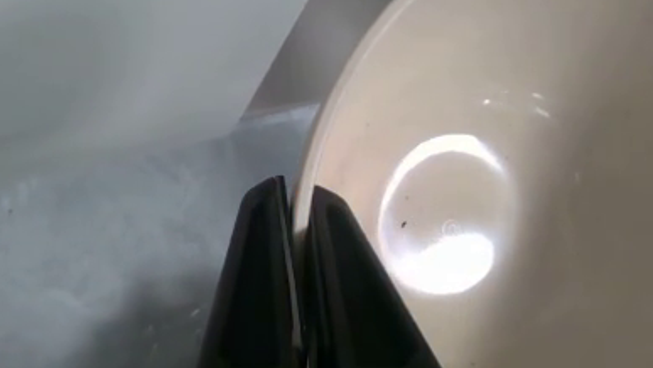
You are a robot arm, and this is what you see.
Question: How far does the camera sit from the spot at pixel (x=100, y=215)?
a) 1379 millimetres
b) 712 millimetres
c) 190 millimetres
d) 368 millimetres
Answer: b

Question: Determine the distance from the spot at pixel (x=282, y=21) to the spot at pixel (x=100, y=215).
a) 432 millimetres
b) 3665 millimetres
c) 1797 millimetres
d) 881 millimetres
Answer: a

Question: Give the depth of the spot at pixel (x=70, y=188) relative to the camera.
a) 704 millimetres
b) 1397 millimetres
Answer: a

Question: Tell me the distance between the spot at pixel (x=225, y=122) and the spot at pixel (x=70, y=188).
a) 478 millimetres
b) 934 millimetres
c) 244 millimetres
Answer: c

